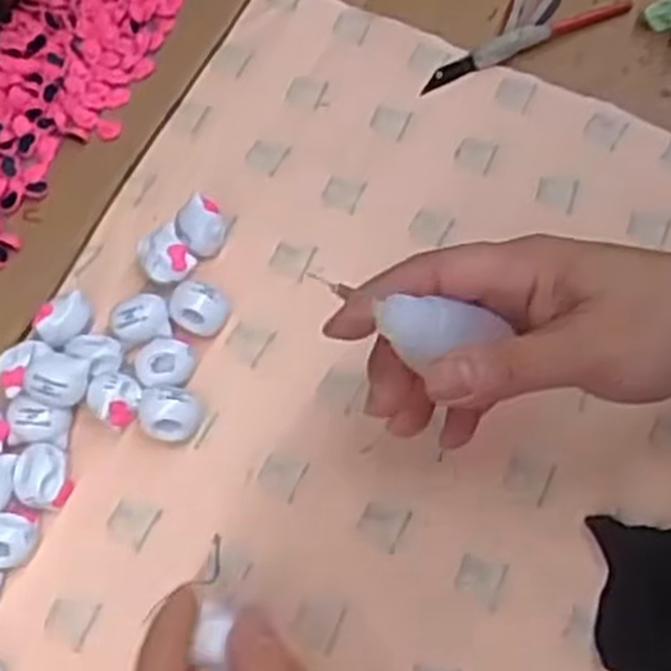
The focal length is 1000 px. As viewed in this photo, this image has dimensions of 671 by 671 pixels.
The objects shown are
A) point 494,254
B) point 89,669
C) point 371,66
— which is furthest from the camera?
point 371,66

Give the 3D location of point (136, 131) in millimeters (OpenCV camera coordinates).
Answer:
(-93, -96, 464)

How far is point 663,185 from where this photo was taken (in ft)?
1.50

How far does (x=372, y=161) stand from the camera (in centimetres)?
46.6

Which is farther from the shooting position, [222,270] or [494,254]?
[222,270]

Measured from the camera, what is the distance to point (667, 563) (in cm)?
38.8

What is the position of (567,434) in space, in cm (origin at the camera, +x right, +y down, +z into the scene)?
(9.4, 4.0, 40.9)

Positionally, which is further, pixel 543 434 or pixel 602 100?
pixel 602 100

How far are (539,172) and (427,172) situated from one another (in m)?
0.05

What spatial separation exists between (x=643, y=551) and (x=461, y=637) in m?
0.08

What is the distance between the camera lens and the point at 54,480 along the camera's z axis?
396 millimetres

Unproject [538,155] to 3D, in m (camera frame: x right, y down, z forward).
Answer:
(0.095, -0.084, 0.465)

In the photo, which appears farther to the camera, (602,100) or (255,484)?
(602,100)

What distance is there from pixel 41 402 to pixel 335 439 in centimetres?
11.9

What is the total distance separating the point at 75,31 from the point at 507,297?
27.0 cm

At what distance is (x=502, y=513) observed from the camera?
15.74 inches

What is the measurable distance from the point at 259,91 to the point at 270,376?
150mm

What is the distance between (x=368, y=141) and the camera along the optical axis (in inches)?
18.53

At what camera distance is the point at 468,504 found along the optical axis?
1.317 feet

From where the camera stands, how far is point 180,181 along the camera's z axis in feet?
1.52

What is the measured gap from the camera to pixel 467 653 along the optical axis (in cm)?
38.1

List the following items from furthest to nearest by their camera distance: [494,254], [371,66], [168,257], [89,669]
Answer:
[371,66] → [168,257] → [89,669] → [494,254]

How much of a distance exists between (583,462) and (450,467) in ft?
0.17
